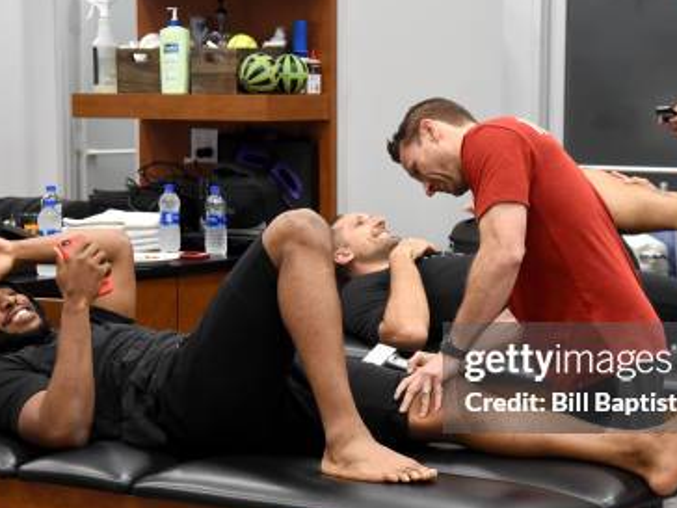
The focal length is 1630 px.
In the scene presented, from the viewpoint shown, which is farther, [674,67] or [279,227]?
[674,67]

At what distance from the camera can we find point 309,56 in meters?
5.69

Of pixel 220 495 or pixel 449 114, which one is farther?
pixel 449 114

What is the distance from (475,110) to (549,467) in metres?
2.77

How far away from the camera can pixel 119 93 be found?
19.3 ft

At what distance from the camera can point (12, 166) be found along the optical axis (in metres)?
7.39

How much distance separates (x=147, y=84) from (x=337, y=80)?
69 cm

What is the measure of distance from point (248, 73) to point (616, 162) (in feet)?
4.58

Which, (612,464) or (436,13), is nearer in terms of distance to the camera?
(612,464)

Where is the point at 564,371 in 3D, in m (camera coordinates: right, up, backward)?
(0.47, -0.25, -3.42)

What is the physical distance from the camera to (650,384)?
3453 mm

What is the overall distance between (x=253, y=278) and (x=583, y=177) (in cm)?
76

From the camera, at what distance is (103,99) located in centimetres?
591

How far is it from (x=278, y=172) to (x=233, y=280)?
2606 millimetres

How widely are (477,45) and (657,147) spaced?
76 cm

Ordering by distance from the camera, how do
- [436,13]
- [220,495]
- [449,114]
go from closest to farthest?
[220,495] < [449,114] < [436,13]

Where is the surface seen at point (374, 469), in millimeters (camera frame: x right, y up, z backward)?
(66, -395, -2991)

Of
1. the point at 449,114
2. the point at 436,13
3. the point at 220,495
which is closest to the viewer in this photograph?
the point at 220,495

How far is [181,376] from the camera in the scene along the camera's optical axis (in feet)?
10.5

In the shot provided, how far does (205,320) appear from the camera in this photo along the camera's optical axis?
3.21 m

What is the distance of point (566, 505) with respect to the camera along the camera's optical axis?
2875mm

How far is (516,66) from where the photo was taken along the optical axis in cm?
606

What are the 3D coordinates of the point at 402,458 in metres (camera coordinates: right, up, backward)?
(0.12, -0.38, -3.02)
